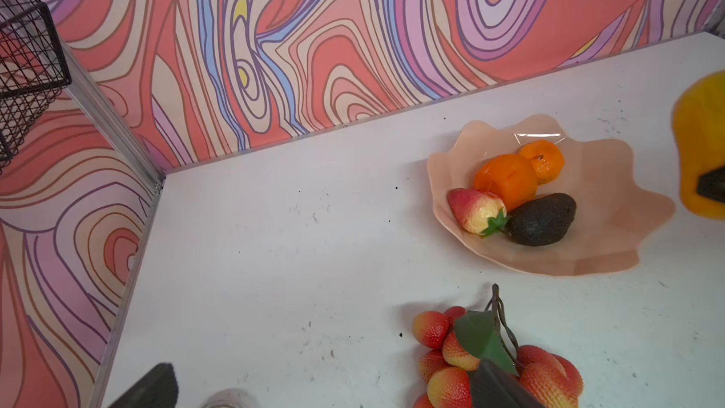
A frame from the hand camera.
In top-left-origin pixel coordinates, would checking whether the y of the tape roll exceeds the y of the dark avocado return true?
[A] no
[B] yes
B
An instruction says 'move ___ from the tape roll to reach the dark avocado' in the camera's view. Which word would make it wrong, left or right?
[A] left
[B] right
A
If the box drawn around the tape roll is expanded until it covers the dark avocado too, which vertical edge of the box stays where it was, the left or right one?
[A] left
[B] right
A
